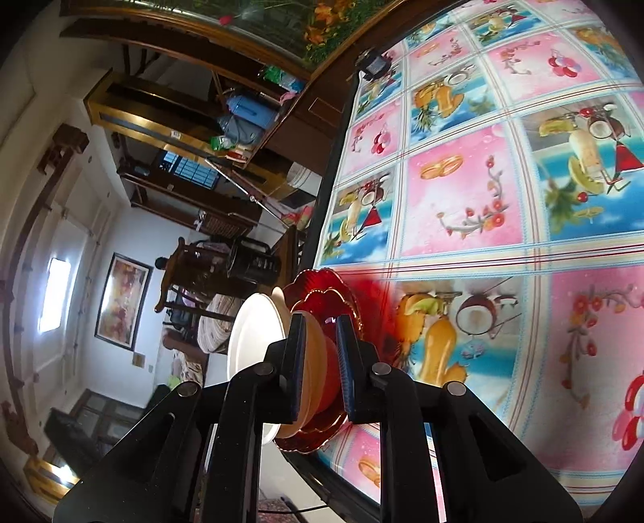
sensor-to-spot at pixel (300, 275) distance	286mm
sensor-to-spot at pixel (510, 355) distance	115mm
sensor-to-spot at pixel (492, 164) distance	162mm
